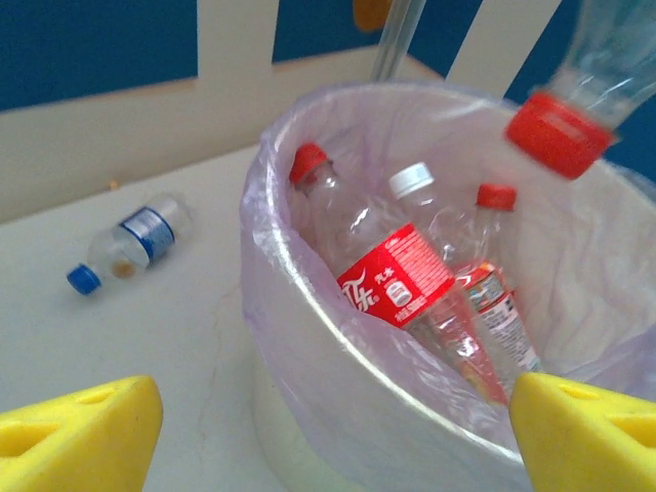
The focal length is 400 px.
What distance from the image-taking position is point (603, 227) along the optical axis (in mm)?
262

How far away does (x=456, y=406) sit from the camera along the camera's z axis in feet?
0.474

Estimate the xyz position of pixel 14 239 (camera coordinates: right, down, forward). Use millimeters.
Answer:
(-375, -7, 477)

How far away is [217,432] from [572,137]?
390mm

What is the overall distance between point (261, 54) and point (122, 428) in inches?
24.13

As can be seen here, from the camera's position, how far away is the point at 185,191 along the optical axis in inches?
23.10

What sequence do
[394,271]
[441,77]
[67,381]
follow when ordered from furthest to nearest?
1. [441,77]
2. [67,381]
3. [394,271]

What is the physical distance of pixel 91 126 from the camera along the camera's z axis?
498 mm

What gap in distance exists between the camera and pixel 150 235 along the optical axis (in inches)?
17.99

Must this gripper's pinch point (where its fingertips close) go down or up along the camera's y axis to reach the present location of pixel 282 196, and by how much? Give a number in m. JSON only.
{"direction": "up", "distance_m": 0.059}

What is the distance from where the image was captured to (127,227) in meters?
0.450

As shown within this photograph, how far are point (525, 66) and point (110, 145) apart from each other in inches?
24.66

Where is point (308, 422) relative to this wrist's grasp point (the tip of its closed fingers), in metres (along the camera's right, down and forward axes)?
(-0.012, 0.052, 0.102)

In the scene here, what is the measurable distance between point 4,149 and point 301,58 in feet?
1.409

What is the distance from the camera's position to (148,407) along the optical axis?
0.089 metres

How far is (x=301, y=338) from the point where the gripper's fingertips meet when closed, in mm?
73

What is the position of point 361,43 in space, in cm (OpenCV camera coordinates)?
(5.9, -36.5, 72.6)

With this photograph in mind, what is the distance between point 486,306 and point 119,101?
19.17 inches

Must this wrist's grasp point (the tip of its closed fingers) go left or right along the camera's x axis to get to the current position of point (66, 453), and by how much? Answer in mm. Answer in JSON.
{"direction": "left", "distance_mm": 43}

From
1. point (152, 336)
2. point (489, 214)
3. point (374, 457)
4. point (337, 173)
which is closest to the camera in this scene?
point (374, 457)

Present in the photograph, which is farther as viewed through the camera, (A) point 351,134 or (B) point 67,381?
(B) point 67,381

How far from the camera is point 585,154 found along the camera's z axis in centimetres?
12.8

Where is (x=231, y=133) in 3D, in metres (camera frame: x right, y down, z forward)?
(-0.161, -0.184, 0.665)

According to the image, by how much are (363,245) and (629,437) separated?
18.3 cm

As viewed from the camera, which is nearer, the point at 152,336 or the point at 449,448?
the point at 449,448

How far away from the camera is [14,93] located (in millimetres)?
419

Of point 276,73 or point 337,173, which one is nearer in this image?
point 337,173
